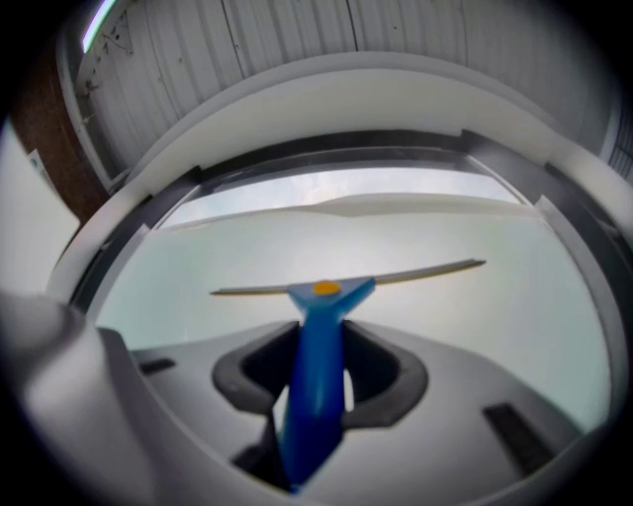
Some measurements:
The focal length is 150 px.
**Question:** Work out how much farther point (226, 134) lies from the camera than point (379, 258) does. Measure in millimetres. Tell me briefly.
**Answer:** Point (226, 134) is farther by 441mm.

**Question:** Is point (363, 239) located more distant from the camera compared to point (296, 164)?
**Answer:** No.

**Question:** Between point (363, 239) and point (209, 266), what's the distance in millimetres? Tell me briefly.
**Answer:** Roughly 293mm.

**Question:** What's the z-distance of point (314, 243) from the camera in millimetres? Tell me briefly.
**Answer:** Around 242mm.

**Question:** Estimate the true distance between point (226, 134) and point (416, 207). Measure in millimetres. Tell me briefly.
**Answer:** Straight line: 1009mm.

